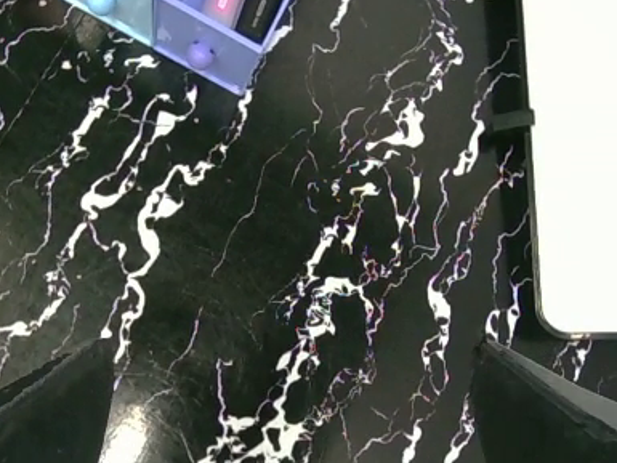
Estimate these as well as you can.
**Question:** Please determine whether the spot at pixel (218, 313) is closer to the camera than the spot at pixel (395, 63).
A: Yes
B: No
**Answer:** A

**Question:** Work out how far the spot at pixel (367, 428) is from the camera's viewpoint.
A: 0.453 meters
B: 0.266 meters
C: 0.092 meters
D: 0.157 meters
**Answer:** A

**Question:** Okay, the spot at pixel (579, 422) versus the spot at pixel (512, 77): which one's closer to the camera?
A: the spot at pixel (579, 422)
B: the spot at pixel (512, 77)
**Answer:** A

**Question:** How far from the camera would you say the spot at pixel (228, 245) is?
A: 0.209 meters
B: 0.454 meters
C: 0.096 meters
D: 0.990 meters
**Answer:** B

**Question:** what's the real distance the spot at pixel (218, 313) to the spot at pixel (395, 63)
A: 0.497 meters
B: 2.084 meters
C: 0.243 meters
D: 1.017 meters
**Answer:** C

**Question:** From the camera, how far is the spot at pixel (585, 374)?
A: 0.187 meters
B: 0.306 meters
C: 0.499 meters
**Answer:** C

